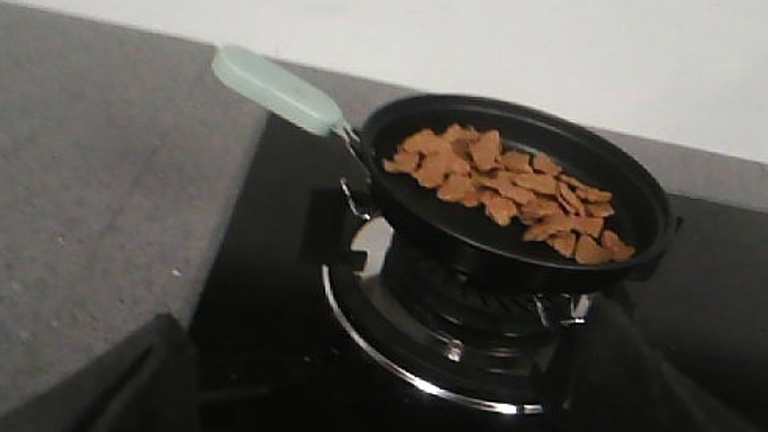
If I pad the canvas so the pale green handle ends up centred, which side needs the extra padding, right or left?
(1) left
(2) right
(1)

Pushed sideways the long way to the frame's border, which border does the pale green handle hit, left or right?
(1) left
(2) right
(2)

